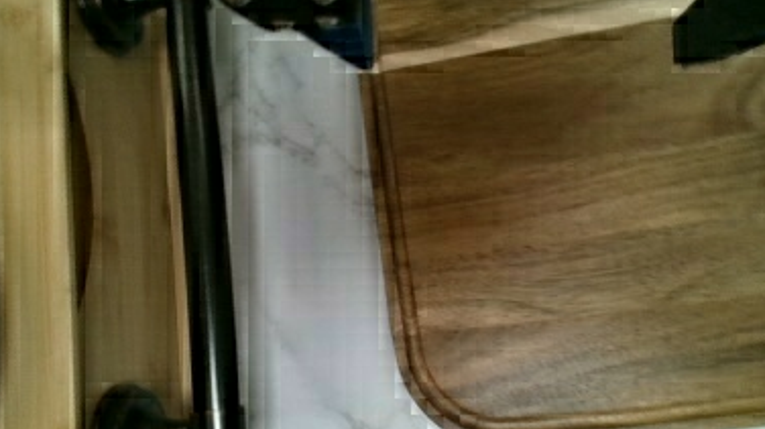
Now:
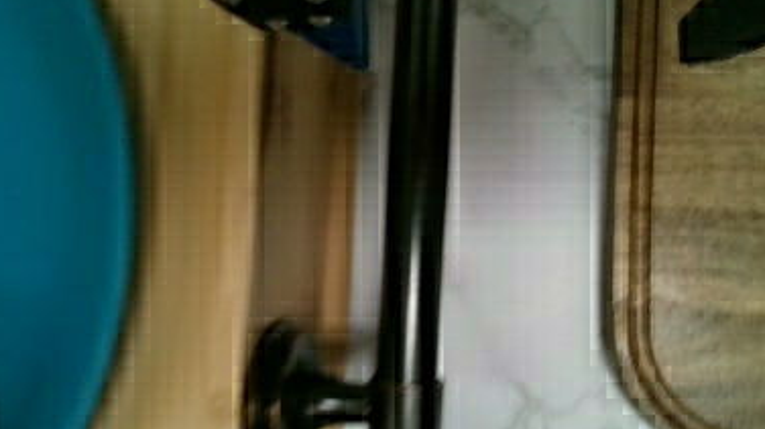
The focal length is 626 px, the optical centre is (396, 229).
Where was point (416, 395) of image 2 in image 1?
[221, 415]
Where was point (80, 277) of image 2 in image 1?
out of view
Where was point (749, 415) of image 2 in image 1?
[502, 402]
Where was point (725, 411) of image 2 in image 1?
[486, 402]
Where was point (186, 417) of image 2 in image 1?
out of view
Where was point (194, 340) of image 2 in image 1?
[42, 395]
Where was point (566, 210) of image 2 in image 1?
[358, 275]
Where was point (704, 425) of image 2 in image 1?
[475, 416]
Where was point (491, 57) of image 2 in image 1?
[290, 175]
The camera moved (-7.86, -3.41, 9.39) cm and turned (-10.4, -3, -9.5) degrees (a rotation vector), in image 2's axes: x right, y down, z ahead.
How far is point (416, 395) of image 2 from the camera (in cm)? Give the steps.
Same point in image 1: (221, 415)
Lens distortion: small
Without the rotation = (221, 415) rotated by (10.4, 3, 9.5) degrees = (243, 268)
Shift in x = 243 - 416 = -173 px
Pixels from centre = 243 - 396 = -153 px
Depth = (focal length * move right - pixels from centre * move ahead) / shift = (626 * (-7.86) - (-153) * 9.39) / (-173) = (-4920.36 - (-1436.67)) / (-173) = -3483.69 / (-173) = 20.1 cm
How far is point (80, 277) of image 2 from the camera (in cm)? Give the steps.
Same point in image 1: out of view, so can't triangulate
Depth by eye ≈ 16.5 cm
